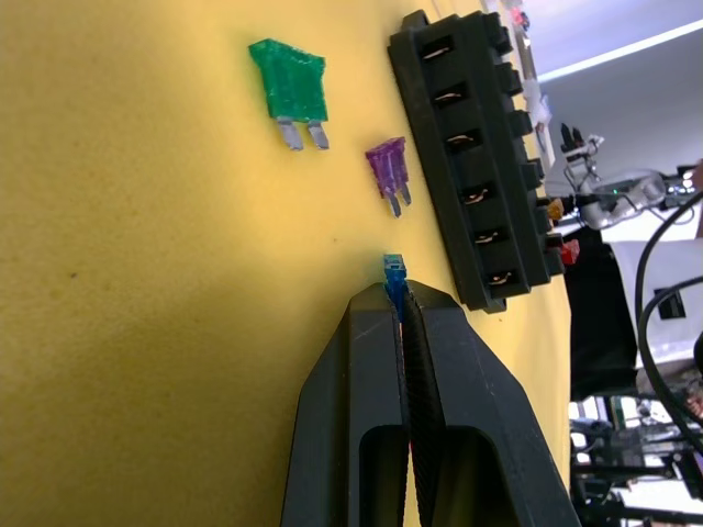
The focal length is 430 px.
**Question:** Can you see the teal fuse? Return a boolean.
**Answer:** True

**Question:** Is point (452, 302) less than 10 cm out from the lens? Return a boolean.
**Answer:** True

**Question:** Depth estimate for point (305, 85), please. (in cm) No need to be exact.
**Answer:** Roughly 9 cm.

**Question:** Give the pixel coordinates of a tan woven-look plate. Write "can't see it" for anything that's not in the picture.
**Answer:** can't see it

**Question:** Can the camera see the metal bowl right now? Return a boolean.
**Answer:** False

